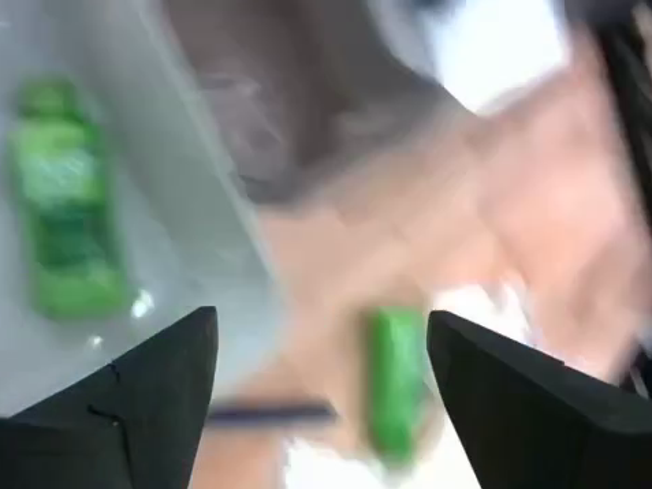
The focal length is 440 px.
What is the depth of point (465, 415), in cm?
8.9
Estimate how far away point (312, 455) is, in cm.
27.3
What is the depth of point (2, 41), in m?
0.194
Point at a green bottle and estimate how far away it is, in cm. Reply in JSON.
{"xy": [62, 205], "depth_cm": 18.6}
